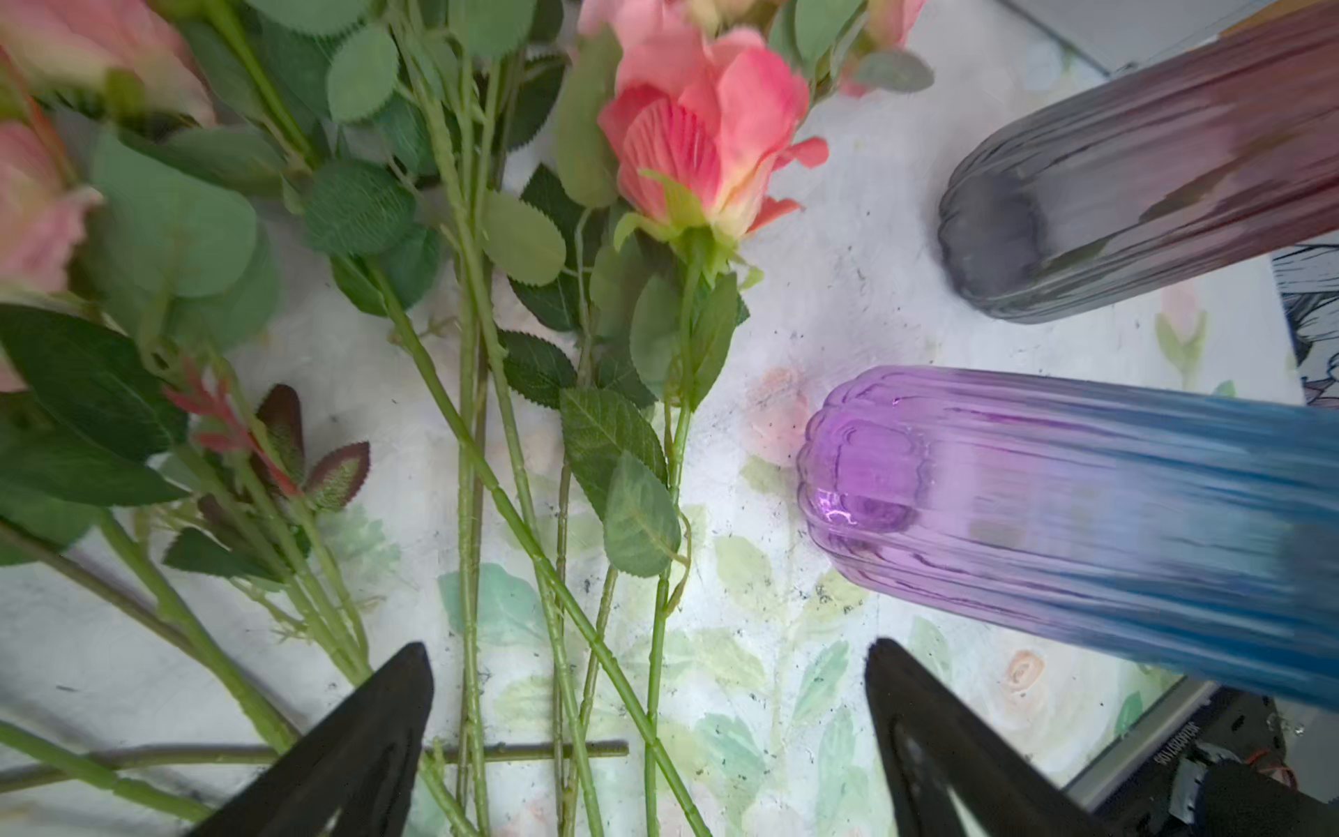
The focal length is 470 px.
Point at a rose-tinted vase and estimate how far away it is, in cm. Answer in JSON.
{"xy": [1174, 172], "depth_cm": 18.9}
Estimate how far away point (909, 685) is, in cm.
8.1
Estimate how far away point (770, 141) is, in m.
0.151
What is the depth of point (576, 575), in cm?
21.4
